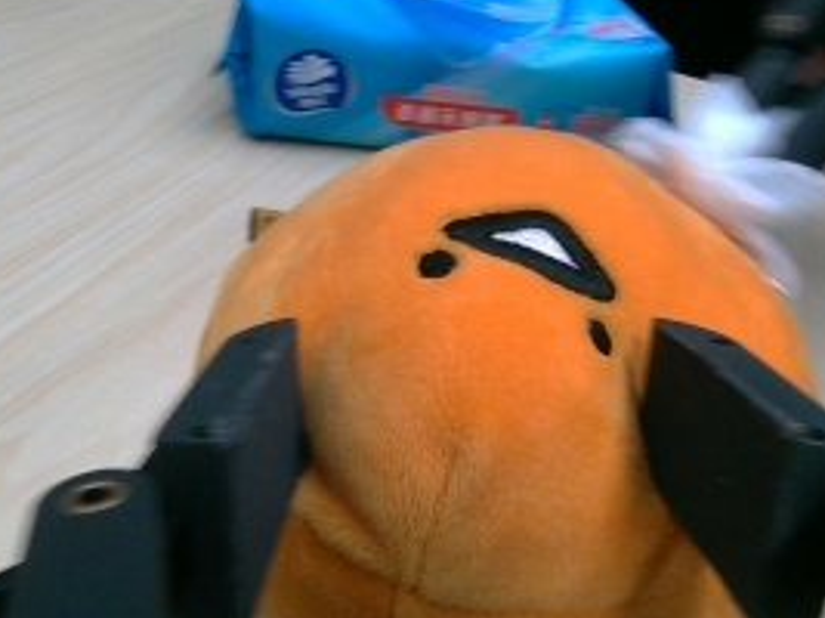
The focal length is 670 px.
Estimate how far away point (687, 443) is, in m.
0.083
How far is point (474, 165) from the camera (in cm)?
10.8
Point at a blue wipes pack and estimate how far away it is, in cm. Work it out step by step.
Location: (393, 47)
Opposite edges: (227, 50), (668, 50)
Size in pixels = 668 - 227 = 441 px
Real size ~ 19.4 cm
Distance from the camera = focal length * real size / size in pixels = 670 * 19.4 / 441 = 29.5 cm
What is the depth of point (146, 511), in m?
0.060
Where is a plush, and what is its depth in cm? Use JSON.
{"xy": [492, 570], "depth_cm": 8.2}
